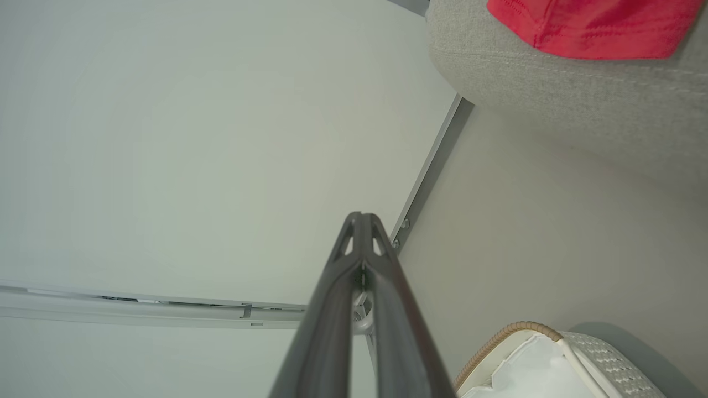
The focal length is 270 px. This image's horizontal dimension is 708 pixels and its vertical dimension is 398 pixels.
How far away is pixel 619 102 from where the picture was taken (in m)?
0.159

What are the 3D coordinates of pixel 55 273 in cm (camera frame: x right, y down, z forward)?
(-88.2, 16.6, 75.6)

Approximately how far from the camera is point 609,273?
406 millimetres

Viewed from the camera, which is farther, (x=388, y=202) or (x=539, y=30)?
(x=388, y=202)

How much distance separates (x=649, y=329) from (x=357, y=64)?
0.705 meters

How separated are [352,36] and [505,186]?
0.484 m

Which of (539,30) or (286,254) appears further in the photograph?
(286,254)

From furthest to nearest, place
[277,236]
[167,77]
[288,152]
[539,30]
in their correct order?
[277,236] > [288,152] > [167,77] > [539,30]

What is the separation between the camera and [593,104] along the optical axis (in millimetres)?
179

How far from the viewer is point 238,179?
72.5 cm

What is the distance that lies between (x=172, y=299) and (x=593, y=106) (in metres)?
1.120

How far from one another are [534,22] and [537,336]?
1.276 ft

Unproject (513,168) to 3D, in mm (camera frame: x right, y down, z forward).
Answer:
(358, -110, 611)

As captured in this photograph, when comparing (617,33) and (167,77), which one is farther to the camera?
(167,77)

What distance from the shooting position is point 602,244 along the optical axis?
42.3cm

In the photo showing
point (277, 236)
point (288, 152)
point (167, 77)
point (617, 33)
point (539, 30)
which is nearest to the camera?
point (617, 33)

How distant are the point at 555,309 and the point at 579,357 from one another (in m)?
0.204

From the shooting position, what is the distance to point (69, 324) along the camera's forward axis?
70.3 centimetres

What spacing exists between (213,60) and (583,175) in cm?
75.1

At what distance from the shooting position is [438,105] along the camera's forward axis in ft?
2.364

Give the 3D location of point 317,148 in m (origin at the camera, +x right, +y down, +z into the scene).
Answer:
(-0.099, -0.183, 0.725)

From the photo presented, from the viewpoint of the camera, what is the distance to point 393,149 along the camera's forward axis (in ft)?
2.521

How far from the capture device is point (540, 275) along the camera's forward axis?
513mm
